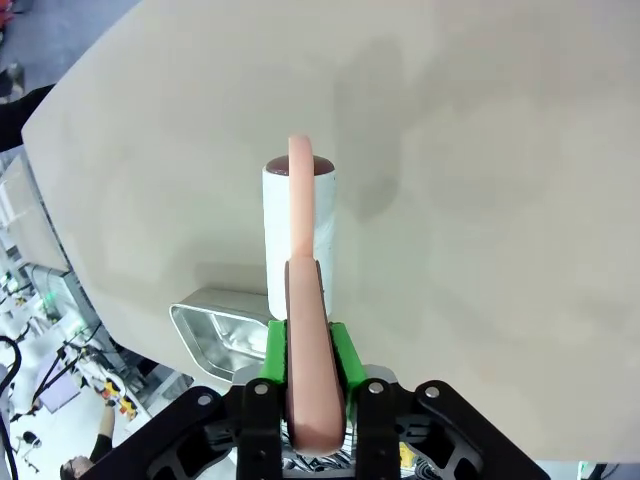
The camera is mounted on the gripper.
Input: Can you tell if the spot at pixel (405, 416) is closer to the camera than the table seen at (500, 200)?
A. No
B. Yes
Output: B. Yes
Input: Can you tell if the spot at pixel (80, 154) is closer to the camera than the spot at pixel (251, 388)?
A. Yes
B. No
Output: B. No
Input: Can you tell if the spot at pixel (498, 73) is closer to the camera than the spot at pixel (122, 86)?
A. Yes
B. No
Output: A. Yes
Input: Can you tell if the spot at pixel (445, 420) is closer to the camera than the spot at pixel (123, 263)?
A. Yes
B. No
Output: A. Yes
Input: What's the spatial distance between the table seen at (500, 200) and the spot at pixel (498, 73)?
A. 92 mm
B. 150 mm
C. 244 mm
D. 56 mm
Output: A. 92 mm
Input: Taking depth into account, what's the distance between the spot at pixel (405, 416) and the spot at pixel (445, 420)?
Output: 13 mm
